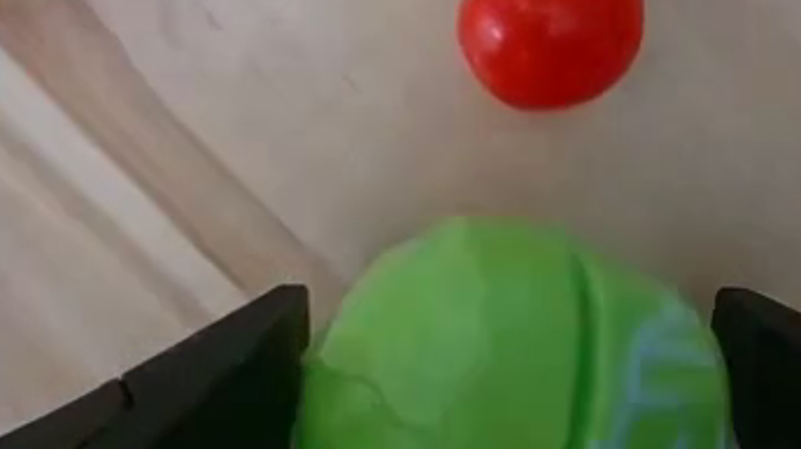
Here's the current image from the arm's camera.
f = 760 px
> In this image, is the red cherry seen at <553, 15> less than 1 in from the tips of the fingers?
no
